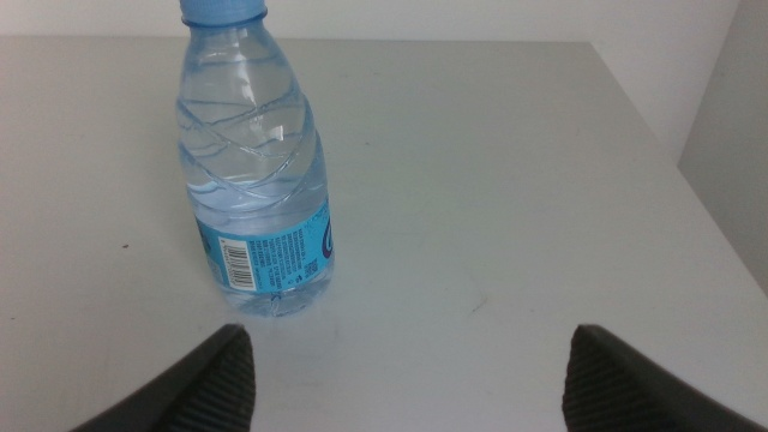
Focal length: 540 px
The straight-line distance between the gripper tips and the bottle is 5.3 in.
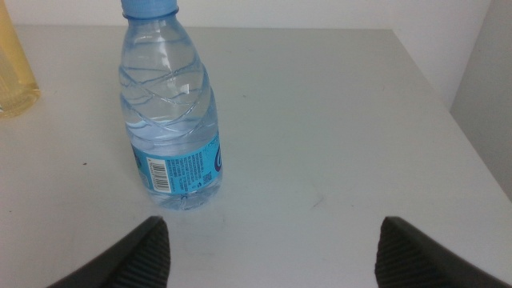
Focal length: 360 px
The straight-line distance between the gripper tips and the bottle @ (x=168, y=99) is 5.4 in.
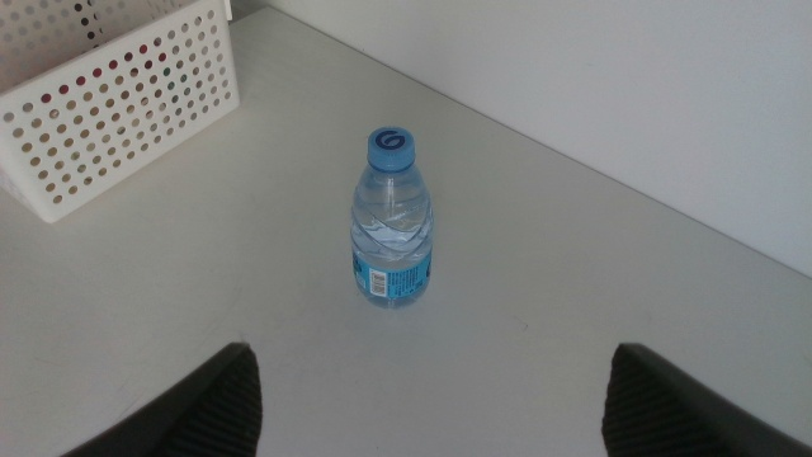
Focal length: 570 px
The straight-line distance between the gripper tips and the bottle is 11.3 in.
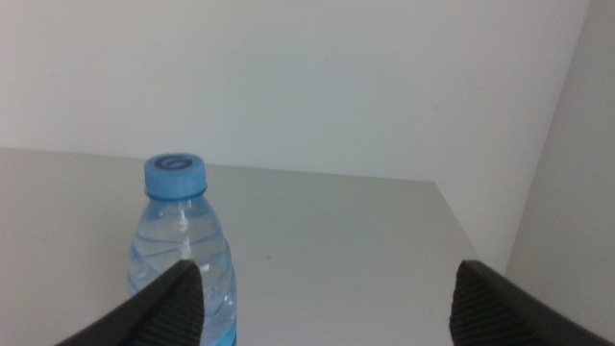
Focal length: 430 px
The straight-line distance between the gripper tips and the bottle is 5.3 in.
